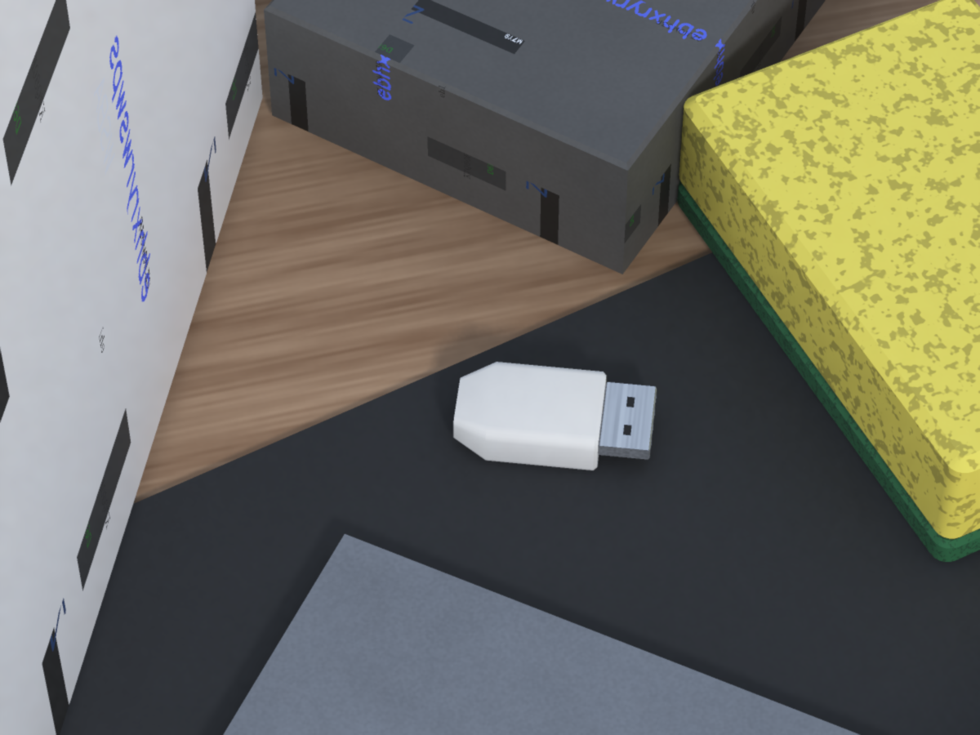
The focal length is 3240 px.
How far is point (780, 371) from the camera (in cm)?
58.1
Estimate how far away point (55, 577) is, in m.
0.514
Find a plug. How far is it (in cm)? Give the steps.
Pixel: (552, 416)
Edges: (455, 407), (652, 426)
Size in the image = √((652 − 455)² + (426 − 407)²) = 198 px
True size ≈ 3.4 cm
Depth = focal length × true size / size in the image = 3240 × 3.4 / 198 = 55.6 cm
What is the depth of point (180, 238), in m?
0.567
